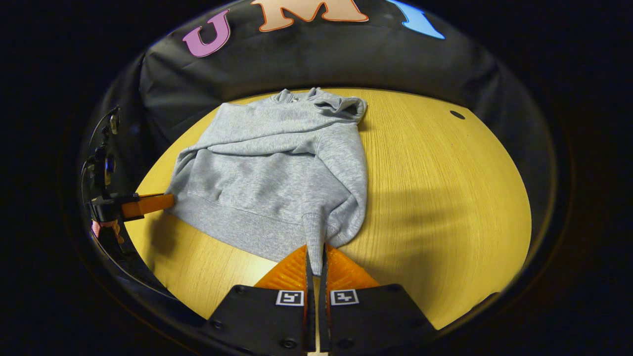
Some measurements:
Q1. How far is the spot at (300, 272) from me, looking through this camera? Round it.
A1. Approximately 9cm

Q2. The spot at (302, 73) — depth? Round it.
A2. Approximately 43cm

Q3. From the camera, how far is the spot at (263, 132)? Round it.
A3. Approximately 25cm

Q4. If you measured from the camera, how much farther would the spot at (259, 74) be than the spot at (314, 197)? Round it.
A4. Approximately 28cm

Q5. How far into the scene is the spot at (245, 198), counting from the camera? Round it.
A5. Approximately 18cm

